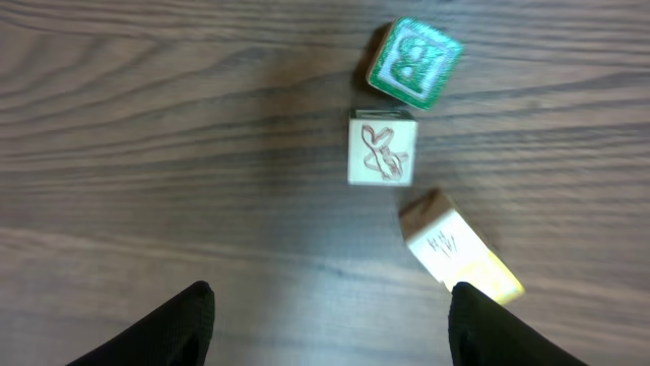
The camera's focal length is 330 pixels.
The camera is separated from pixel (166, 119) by 18 cm.
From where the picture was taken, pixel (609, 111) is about 16 cm away.
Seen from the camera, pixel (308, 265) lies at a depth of 21 cm.
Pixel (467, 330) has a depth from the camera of 8 cm.
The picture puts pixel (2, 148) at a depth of 20 cm.
